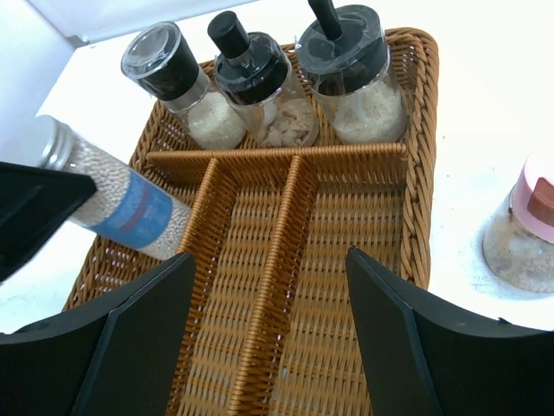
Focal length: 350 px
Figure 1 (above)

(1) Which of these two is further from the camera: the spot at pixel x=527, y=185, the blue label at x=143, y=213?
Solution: the blue label at x=143, y=213
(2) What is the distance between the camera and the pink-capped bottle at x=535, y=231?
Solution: roughly 177 millimetres
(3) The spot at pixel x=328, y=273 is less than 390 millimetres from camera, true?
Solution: yes
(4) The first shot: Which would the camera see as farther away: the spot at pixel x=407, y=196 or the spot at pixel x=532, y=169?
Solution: the spot at pixel x=407, y=196
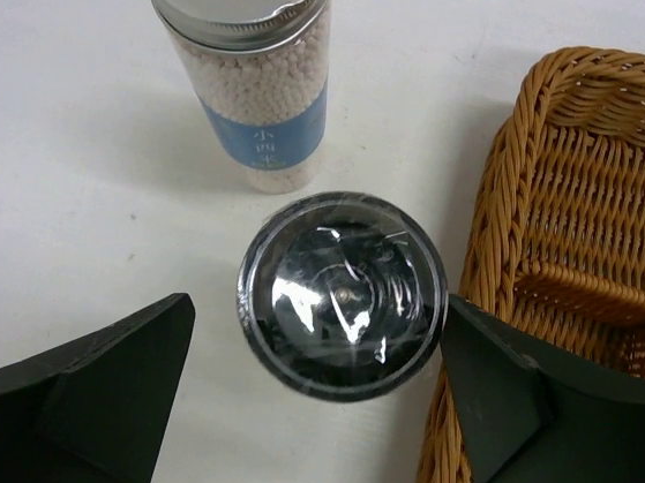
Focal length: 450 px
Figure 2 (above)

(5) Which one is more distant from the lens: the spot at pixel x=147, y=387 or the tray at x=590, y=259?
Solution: the tray at x=590, y=259
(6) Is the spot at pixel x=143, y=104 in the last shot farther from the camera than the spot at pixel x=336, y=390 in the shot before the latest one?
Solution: yes
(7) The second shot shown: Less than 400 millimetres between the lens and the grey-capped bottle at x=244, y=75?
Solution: yes
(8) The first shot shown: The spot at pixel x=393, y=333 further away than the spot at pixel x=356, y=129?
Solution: no
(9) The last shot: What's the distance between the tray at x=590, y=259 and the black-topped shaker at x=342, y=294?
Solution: roughly 200 millimetres
